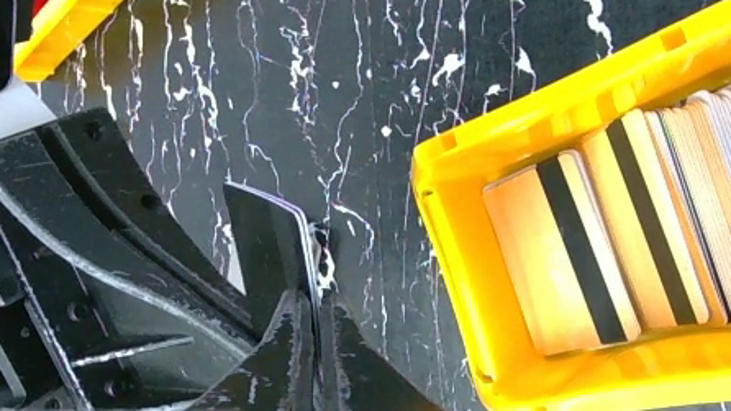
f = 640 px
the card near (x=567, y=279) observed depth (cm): 29.5
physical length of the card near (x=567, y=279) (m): 0.087
